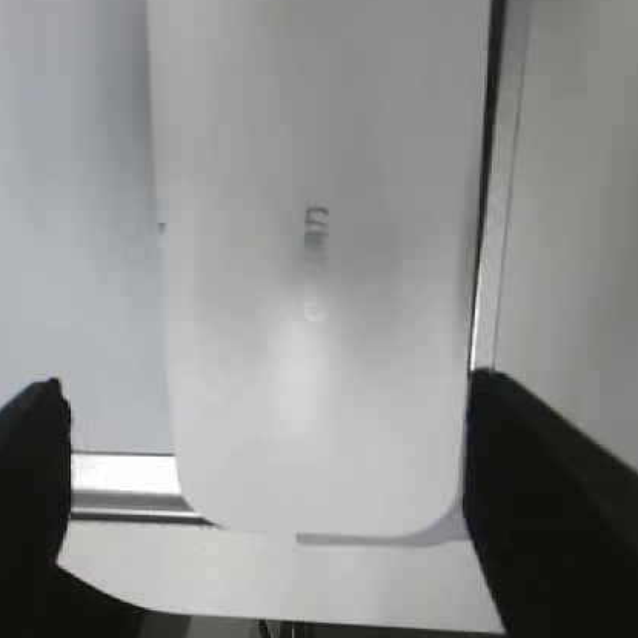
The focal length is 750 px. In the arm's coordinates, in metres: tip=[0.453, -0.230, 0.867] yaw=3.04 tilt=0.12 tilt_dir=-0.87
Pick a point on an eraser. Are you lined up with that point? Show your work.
Eraser: at (314, 235)
Spot straight below the gripper: (278, 304)
Error right in the picture ≈ 0.007 m
Error up in the picture ≈ 0.016 m
Picture right, in the arm's axes = (cos(yaw), sin(yaw)) = (cos(3.04), sin(3.04)) = (-0.995, 0.101)
Picture up, in the arm's axes = (-sin(yaw), cos(yaw)) = (-0.101, -0.995)
Move = error right × picture right + error up × picture up = 0.007 × (-0.995, 0.101) + 0.016 × (-0.101, -0.995) = (-0.009, -0.015) m
New position = tip + move = (0.453, -0.230) + (-0.009, -0.015) = (0.444, -0.245) m
Distance to move = √((-0.009)² + (-0.015)²) = 0.017 m
Lined up (within 0.02 m)? 0.017 < 0.02, so yes
